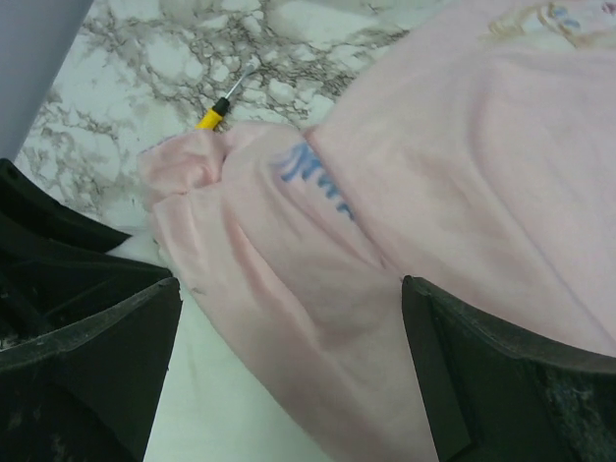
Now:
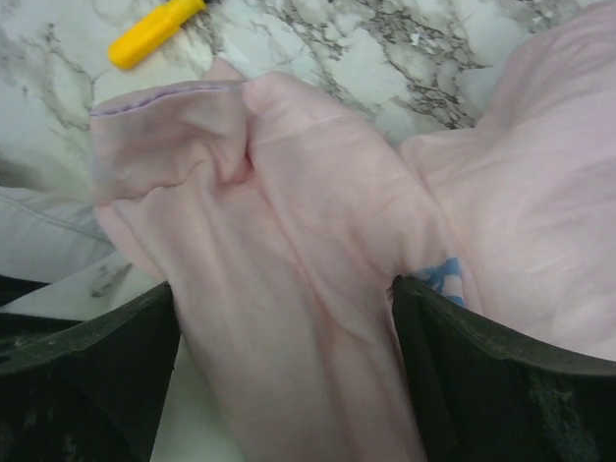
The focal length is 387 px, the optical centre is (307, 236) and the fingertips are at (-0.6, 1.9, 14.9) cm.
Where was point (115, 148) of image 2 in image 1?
[148, 171]
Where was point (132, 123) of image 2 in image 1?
[154, 155]
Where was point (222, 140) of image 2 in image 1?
[206, 159]
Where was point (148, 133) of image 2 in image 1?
[164, 160]
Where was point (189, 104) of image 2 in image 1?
[184, 141]
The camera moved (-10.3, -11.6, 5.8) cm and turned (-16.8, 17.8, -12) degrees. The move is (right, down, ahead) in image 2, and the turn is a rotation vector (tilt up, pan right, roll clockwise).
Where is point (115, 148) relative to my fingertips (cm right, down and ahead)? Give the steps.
Same point in image 1: (148, 171)
Lens distortion: small
Without the rotation = (148, 171) rotated by (16.8, -17.8, 12) degrees = (-15, -47)
Shift in y = -47 - 148 = -195 px
Pixels from centre = -47 - 236 = -283 px
Depth = (focal length * move down - pixels from centre * move ahead) / shift = (387 * (-11.6) - (-283) * 5.8) / (-195) = (-4489.2 - (-1641.4)) / (-195) = -2847.8 / (-195) = 14.6 cm
Right of the camera = (x - centre x) * depth / focal length = (115 - 307) * 14.6 / 387 = -7.2 cm
Down from the camera = (y - centre y) * depth / focal length = (148 - 236) * 14.6 / 387 = -3.3 cm
Offset = (right, down, depth) - fingertips = (-7.2, -3.3, 14.6) - (-0.6, 1.9, 14.9) = (-6.6, -5.2, -0.3) cm
If I closed now, would that point be between the fingertips? no
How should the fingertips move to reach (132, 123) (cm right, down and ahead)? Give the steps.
Same point in image 1: (154, 155)
Lens distortion: small
Without the rotation = (154, 155) rotated by (16.8, -17.8, 12) degrees = (-4, -68)
Shift in y = -68 - 123 = -191 px
Pixels from centre = -68 - 236 = -304 px
Depth = (focal length * move down - pixels from centre * move ahead) / shift = (387 * (-11.6) - (-304) * 5.8) / (-191) = (-4489.2 - (-1763.2)) / (-191) = -2726 / (-191) = 14.3 cm
Right of the camera = (x - centre x) * depth / focal length = (132 - 307) * 14.3 / 387 = -6.5 cm
Down from the camera = (y - centre y) * depth / focal length = (123 - 236) * 14.3 / 387 = -4.2 cm
Offset = (right, down, depth) - fingertips = (-6.5, -4.2, 14.3) - (-0.6, 1.9, 14.9) = (-5.9, -6.1, -0.6) cm
If I closed now, would that point be between the fingertips? no
